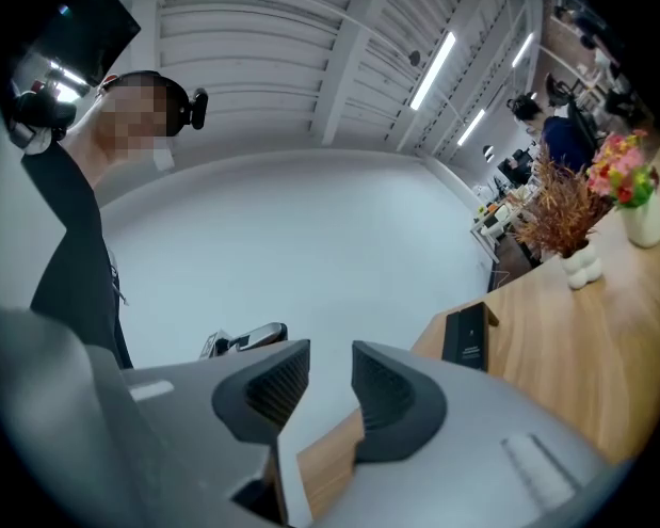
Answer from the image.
The phone located at column 465, row 335 lies at a distance from point column 316, row 328 of about 690 mm.
The distance from point column 305, row 118 to point column 251, row 216 is 1529 mm.
Relative to the camera, the phone located at column 465, row 335 sits at a depth of 293 mm.
Seen from the camera, point column 264, row 208 lies further off than point column 221, row 325 by about 452 mm.
The camera sees point column 356, row 191 at a depth of 1610 mm.
The distance from point column 202, row 140 to point column 264, row 208 is 1110 mm.
Along the camera's viewing axis, point column 305, row 118 is 1557 mm out.
